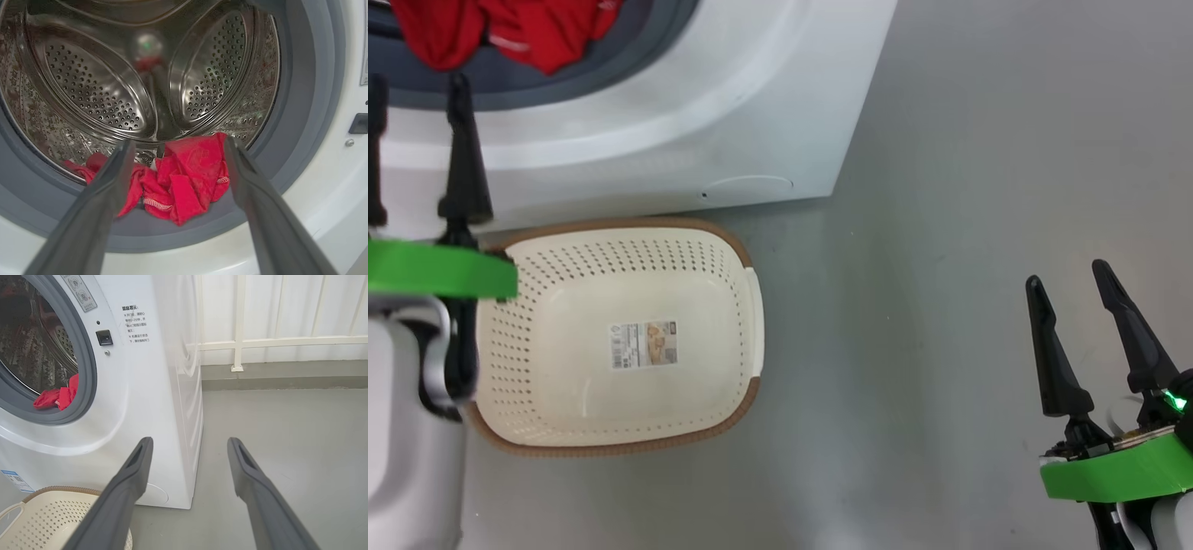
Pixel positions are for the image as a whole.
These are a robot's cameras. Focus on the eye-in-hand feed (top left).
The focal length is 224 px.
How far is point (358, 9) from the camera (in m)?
0.158
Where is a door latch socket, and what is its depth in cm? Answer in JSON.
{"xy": [360, 122], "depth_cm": 20.8}
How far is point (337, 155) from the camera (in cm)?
22.3
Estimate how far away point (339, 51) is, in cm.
17.2
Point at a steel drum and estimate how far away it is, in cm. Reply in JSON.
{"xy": [100, 77], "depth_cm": 50.6}
